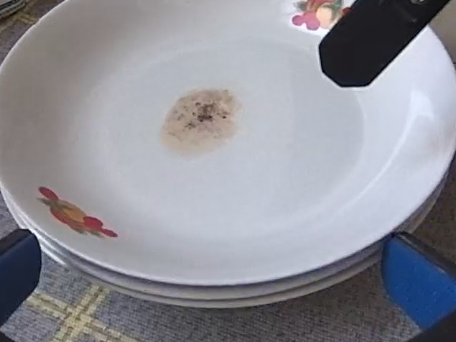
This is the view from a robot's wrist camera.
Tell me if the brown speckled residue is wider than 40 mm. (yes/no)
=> No.
